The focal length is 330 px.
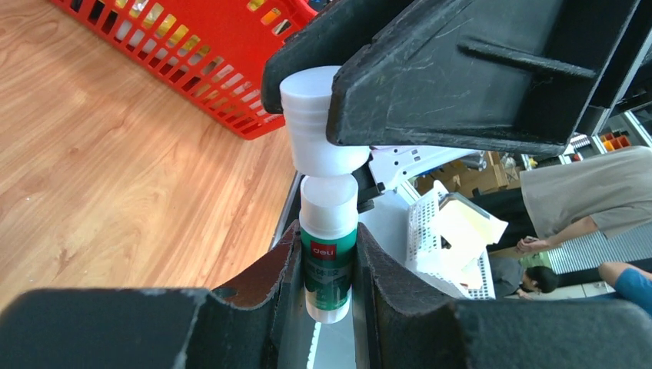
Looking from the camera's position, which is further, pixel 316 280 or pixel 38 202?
pixel 38 202

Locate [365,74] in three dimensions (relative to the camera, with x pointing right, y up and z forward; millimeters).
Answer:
(6, 22, 64)

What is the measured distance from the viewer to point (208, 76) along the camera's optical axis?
1.378 ft

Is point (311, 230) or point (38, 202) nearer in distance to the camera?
point (311, 230)

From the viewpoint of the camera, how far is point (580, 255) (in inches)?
117.73

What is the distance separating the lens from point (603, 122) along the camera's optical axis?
106 millimetres

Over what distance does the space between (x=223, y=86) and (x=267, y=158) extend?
0.509ft

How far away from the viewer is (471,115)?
0.295 feet

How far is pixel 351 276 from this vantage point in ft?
0.399

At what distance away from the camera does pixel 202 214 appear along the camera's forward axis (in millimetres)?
427

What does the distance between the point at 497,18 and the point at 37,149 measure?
0.399 metres

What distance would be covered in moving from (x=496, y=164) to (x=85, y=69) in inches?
125.26

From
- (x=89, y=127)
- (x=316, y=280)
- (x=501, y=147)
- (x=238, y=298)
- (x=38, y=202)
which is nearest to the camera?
(x=238, y=298)

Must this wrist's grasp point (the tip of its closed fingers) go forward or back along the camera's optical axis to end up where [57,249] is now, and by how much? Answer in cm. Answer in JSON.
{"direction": "forward", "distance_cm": 15.0}

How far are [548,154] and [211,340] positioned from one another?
0.103m

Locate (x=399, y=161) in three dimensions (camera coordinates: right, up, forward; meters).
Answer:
(0.097, 0.037, 0.479)

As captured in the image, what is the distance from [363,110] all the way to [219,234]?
16.10 inches

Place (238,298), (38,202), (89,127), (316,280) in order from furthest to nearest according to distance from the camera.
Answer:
(89,127), (38,202), (316,280), (238,298)

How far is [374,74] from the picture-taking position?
0.064 metres

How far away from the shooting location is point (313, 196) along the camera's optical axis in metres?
0.096

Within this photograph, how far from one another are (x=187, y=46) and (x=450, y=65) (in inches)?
15.64

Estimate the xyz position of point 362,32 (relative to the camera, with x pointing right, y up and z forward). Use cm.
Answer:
(0.8, 4.2, 9.0)

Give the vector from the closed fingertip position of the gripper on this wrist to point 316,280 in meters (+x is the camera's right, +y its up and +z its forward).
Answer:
(-0.004, -0.015, -0.033)

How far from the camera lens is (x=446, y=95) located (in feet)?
0.262

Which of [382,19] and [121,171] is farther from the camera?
[121,171]

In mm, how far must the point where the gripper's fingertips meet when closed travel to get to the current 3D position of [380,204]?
661

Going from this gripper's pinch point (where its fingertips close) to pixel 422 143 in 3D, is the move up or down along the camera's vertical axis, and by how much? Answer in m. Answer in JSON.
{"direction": "up", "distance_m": 0.028}
